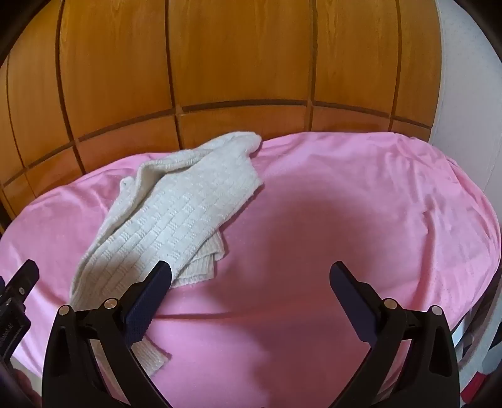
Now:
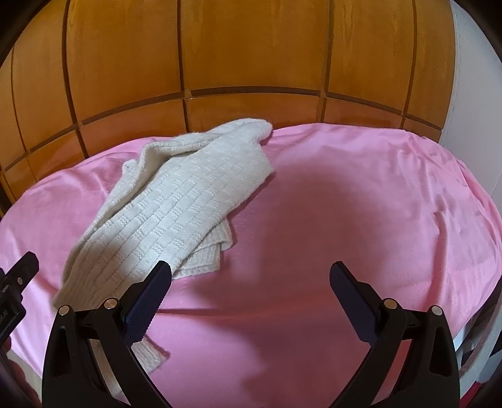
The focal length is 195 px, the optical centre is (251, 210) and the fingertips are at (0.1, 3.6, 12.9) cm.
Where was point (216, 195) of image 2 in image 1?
[208, 210]
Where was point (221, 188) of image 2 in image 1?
[213, 202]
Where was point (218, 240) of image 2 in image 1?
[211, 251]
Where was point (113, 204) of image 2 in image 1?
[114, 221]
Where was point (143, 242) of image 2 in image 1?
[143, 255]
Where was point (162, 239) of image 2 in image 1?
[160, 252]
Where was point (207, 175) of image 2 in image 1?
[200, 191]
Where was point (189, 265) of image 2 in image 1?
[186, 274]
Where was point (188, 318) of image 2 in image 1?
[188, 322]
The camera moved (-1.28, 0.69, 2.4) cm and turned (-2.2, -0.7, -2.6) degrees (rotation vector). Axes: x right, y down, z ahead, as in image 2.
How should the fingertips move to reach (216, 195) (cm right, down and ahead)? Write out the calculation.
In image 1: (208, 210)
Lens distortion: small
Without the rotation = (208, 210) rotated by (2.2, 0.7, 2.6) degrees = (211, 201)
Parallax in y = 201 - 195 = 6 px, too small to triangulate
Depth by eye: about 30.2 cm
Right of the camera = (x - centre x) * depth / focal length = (216 - 251) * 30.2 / 195 = -5.4 cm
Down from the camera = (y - centre y) * depth / focal length = (195 - 210) * 30.2 / 195 = -2.3 cm
From the fingertips = (right, down, depth) - fingertips = (-5.4, -2.3, 30.2) - (0.1, 3.6, 12.9) = (-5.5, -5.9, 17.3) cm
Between the fingers? no
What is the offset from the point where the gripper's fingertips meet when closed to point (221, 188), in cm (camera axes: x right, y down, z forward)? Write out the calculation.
In image 1: (213, 202)
Lens distortion: small
Without the rotation = (213, 202) rotated by (2.2, 0.7, 2.6) degrees = (216, 193)
Parallax in x = 216 - 221 = -5 px, too small to triangulate
Depth by eye: about 31.4 cm
Right of the camera: about -4.8 cm
Down from the camera: about -3.7 cm
From the fingertips = (right, down, depth) - fingertips = (-4.8, -3.7, 31.4) - (0.1, 3.6, 12.9) = (-4.9, -7.3, 18.5) cm
Between the fingers? no
